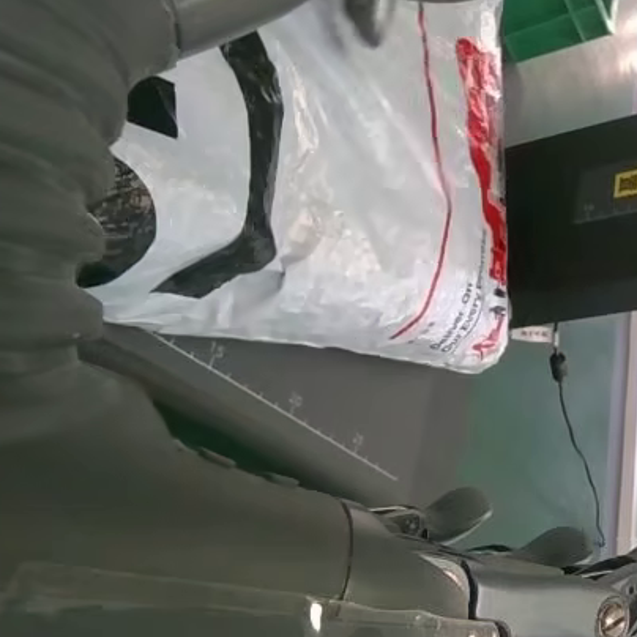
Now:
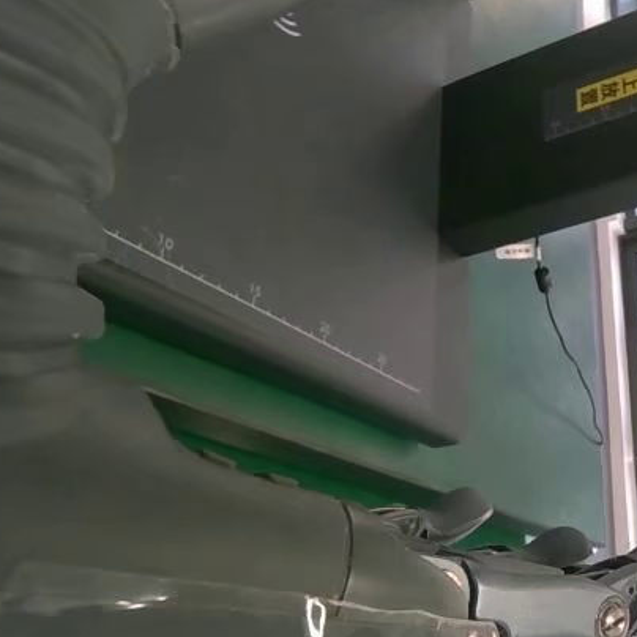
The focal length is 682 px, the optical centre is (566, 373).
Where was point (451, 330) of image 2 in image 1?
[447, 411]
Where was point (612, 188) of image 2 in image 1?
out of view
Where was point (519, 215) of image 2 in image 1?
[538, 297]
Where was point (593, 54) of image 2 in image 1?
out of view
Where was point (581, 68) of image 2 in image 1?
[624, 153]
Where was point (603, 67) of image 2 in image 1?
out of view
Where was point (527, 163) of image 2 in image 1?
[553, 244]
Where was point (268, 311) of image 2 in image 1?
[231, 375]
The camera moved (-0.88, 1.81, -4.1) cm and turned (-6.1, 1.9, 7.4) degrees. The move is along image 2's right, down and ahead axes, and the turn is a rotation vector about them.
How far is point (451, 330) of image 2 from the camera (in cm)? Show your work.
Match in image 1: (447, 411)
Lens distortion: small
Without the rotation = (447, 411) rotated by (6.1, -1.9, -7.4) degrees = (425, 355)
Parallax in x = 425 - 451 = -26 px
Pixels from centre = 425 - 566 = -141 px
Depth = (focal length * move right - pixels from centre * move ahead) / parallax = (682 * (-0.88) - (-141) * (-4.1)) / (-26) = (-600.16 - 578.1) / (-26) = -1178.26 / (-26) = 45.3 cm
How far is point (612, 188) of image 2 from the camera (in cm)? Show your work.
Match in image 1: out of view, so can't triangulate
Depth: about 42.5 cm
